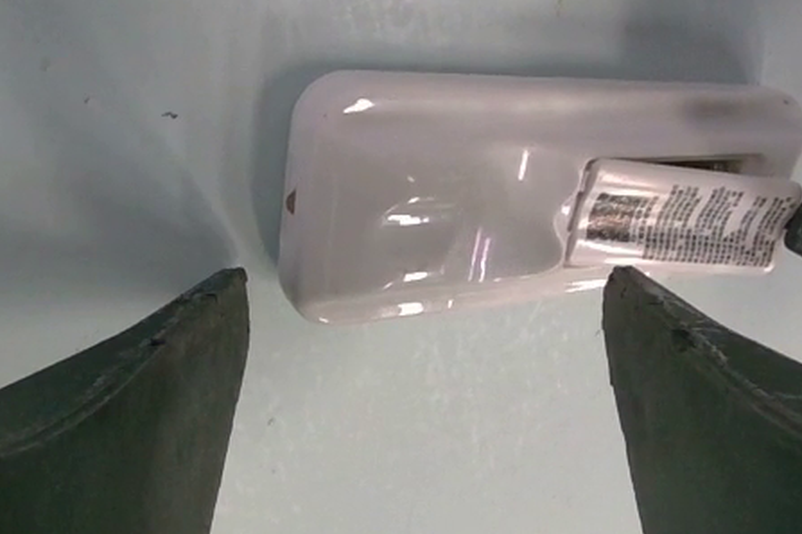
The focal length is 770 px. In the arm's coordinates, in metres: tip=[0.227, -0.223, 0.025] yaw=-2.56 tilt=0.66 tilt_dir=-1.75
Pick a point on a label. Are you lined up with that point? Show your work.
Label: pixel (662, 214)
Going straight down, the gripper lands at: (424, 285)
Offset right in the picture ≈ 0.055 m
Offset up in the picture ≈ 0.006 m
Picture right, in the arm's axes = (cos(yaw), sin(yaw)) = (cos(-2.56), sin(-2.56)) = (-0.836, -0.549)
Picture up, in the arm's axes = (-sin(yaw), cos(yaw)) = (0.549, -0.836)
Move = offset right * picture right + offset up * picture up = 0.055 * (-0.836, -0.549) + 0.006 * (0.549, -0.836) = (-0.043, -0.035) m
Target = tip + move = (0.227, -0.223) + (-0.043, -0.035) = (0.184, -0.258) m
Length of the move = sqrt((-0.043)^2 + (-0.035)^2) = 0.055 m
Lined up (within 0.02 m)? 0.055 >= 0.02, so no
